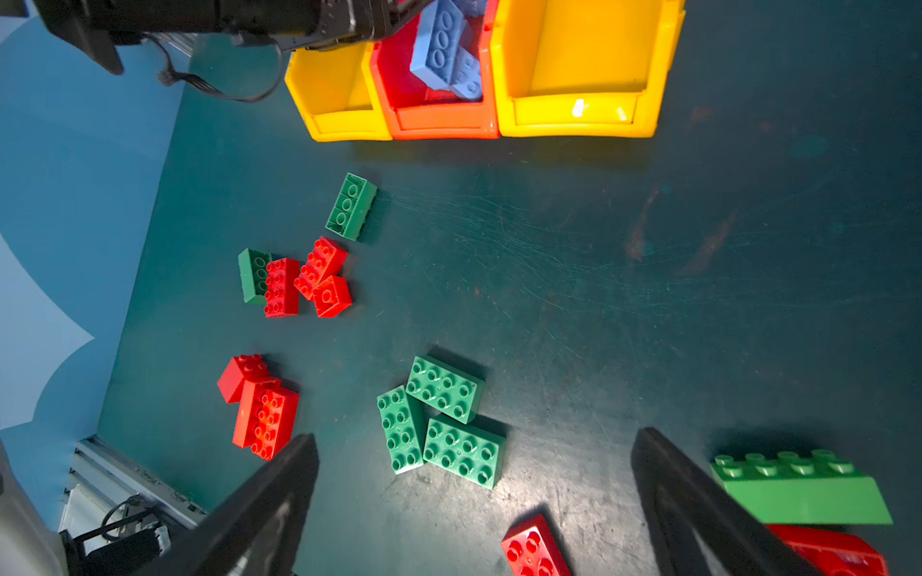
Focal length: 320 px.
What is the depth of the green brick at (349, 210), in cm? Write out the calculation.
Physical span ≈ 6.5 cm
Opposite edges: (340, 235), (363, 178)
Span in pixels = √((363 − 340)² + (235 − 178)²) = 61 px
Depth = focal length × physical span / span in pixels = 320 × 6.5 / 61 = 34.1 cm
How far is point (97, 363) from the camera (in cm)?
54.3
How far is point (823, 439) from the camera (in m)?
0.192
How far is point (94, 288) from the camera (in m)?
0.540
